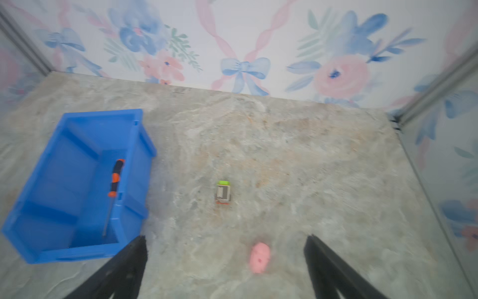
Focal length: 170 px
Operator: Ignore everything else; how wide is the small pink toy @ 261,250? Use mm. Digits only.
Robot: 32
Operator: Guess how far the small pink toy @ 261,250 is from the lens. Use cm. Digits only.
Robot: 29.0
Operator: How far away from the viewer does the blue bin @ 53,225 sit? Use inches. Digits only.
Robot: 11.3
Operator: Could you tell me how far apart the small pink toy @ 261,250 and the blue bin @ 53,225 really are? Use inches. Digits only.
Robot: 14.2
